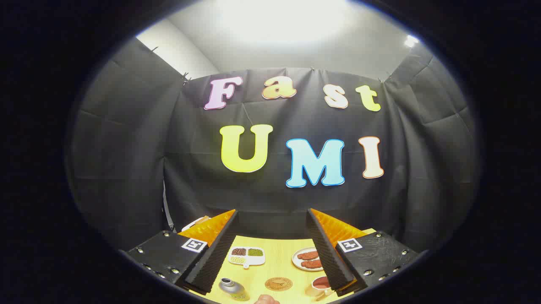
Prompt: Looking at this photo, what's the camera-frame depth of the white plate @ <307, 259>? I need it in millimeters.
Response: Approximately 378 mm.

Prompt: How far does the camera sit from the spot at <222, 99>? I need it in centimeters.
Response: Approximately 78.6 cm.

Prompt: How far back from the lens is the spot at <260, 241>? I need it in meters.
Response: Approximately 0.525 m.

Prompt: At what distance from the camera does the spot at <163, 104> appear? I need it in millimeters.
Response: Approximately 681 mm.

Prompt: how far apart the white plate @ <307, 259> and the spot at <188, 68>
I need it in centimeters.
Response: Approximately 214.9 cm.

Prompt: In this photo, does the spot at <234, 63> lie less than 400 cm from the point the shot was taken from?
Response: Yes.

